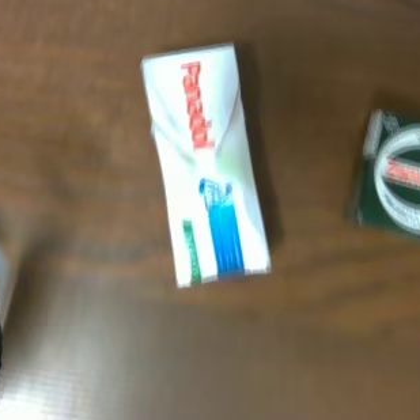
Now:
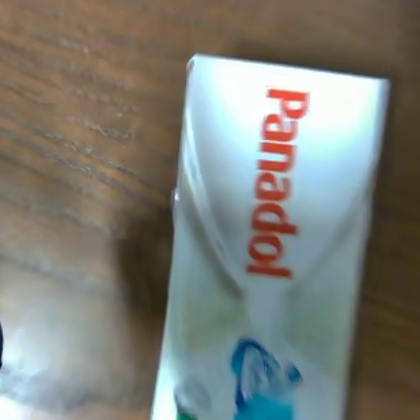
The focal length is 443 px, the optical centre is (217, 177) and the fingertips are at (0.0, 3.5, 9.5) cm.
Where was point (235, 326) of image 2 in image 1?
[196, 174]
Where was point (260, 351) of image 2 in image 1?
[210, 182]
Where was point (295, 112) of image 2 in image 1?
[195, 72]
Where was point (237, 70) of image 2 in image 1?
[164, 60]
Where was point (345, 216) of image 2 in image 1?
[232, 111]
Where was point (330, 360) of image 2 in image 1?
[245, 177]
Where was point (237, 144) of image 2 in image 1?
[173, 94]
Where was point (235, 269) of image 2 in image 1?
[188, 149]
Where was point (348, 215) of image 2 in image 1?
[233, 110]
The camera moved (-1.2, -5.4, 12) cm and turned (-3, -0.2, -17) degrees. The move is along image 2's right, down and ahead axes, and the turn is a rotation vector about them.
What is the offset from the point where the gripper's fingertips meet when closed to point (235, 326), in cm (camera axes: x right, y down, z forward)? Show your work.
Match in image 1: (196, 174)
Lens distortion: small
Corrected for the turn = (196, 174) rotated by (3, 0.2, 17) degrees = (203, 145)
Shift in y = 145 − 326 = -181 px
Pixels from centre = 145 − 177 = -32 px
Depth = (focal length × move down − pixels from centre × move ahead) ÷ shift = (443 × (-5.4) − (-32) × 12) ÷ (-181) = (-2392.2 − (-384)) ÷ (-181) = -2008.2 ÷ (-181) = 11.1 cm
Right of the camera = (x − centre x) × depth ÷ focal length = (235 − 217) × 11.1 ÷ 443 = 0.5 cm
Down from the camera = (y − centre y) × depth ÷ focal length = (326 − 177) × 11.1 ÷ 443 = 3.7 cm
Offset = (right, down, depth) − fingertips = (0.5, 3.7, 11.1) − (0.0, 3.5, 9.5) = (0.5, 0.2, 1.6) cm
Is that point where the fingertips would close? maybe
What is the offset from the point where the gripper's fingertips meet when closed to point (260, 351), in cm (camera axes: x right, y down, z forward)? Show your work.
Match in image 1: (210, 182)
Lens distortion: small
Corrected for the turn = (210, 182) rotated by (3, 0.2, 17) degrees = (214, 157)
Shift in y = 157 − 351 = -194 px
Pixels from centre = 157 − 177 = -20 px
Depth = (focal length × move down − pixels from centre × move ahead) ÷ shift = (443 × (-5.4) − (-20) × 12) ÷ (-194) = (-2392.2 − (-240)) ÷ (-194) = -2152.2 ÷ (-194) = 11.1 cm
Right of the camera = (x − centre x) × depth ÷ focal length = (260 − 217) × 11.1 ÷ 443 = 1.1 cm
Down from the camera = (y − centre y) × depth ÷ focal length = (351 − 177) × 11.1 ÷ 443 = 4.4 cm
Offset = (right, down, depth) − fingertips = (1.1, 4.4, 11.1) − (0.0, 3.5, 9.5) = (1.1, 0.9, 1.6) cm
Is that point where the fingertips would close? maybe
